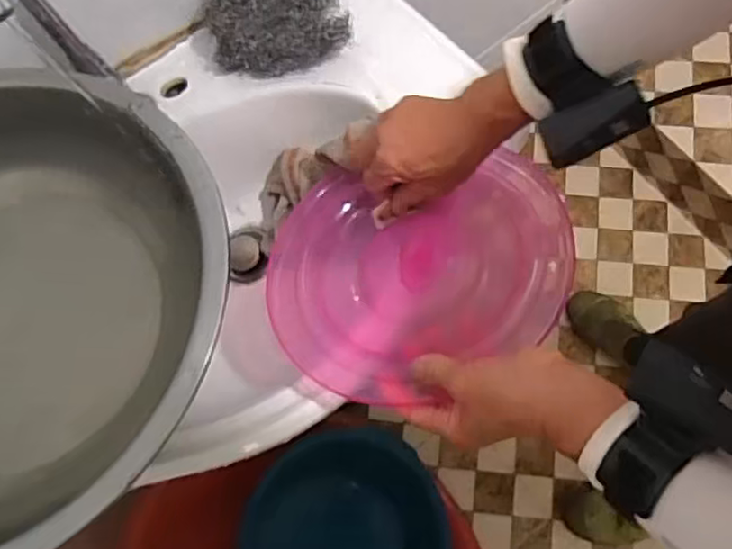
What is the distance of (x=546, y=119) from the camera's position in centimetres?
41.0

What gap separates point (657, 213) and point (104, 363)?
3.405 ft

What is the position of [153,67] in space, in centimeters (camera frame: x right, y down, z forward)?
(-20.9, -20.8, 66.4)

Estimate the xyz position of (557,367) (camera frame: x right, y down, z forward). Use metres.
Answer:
(0.121, 0.058, 0.391)

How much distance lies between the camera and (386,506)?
109.3 centimetres

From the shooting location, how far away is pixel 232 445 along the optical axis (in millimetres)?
521

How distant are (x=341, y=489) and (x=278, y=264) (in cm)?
62.7

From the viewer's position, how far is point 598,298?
3.773 feet

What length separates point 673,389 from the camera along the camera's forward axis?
32.7 cm

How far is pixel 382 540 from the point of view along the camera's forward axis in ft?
3.48

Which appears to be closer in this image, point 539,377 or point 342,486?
point 539,377

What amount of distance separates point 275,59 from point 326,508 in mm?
734

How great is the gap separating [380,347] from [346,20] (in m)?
0.32

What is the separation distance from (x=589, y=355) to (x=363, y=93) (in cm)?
75.0

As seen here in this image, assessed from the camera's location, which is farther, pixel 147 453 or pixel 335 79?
pixel 335 79

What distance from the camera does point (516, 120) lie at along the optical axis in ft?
1.44

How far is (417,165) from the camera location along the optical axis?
47.9cm

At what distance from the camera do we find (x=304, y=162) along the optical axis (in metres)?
0.66

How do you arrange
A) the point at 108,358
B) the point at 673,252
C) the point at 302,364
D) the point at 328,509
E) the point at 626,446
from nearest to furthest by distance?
the point at 626,446 → the point at 302,364 → the point at 108,358 → the point at 328,509 → the point at 673,252

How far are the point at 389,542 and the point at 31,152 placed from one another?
796 millimetres

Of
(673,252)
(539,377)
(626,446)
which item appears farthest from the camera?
(673,252)

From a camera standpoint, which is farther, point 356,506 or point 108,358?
point 356,506

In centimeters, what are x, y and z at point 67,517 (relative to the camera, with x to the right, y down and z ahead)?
(-17.6, 14.5, 41.7)
